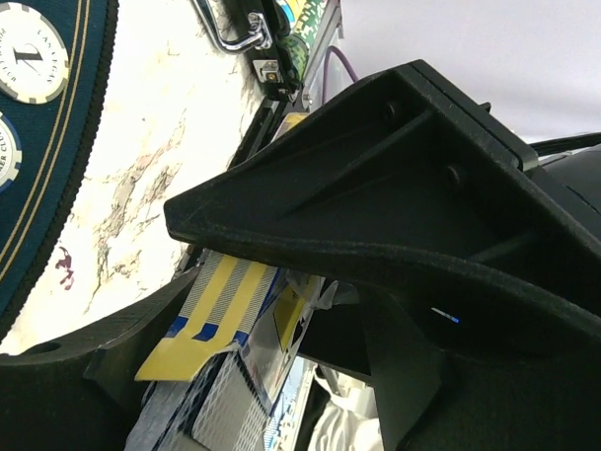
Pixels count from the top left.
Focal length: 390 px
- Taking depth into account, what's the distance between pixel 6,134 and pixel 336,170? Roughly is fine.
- 15 centimetres.
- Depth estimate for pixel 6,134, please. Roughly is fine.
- 16 centimetres.
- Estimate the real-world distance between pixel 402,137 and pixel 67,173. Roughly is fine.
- 18 centimetres.
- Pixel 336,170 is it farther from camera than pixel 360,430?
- Nope.
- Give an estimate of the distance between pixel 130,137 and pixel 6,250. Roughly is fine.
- 10 centimetres.
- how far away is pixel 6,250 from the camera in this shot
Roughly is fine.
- 17 centimetres.
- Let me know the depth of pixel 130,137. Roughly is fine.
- 24 centimetres.
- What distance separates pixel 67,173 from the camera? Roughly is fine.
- 20 centimetres.
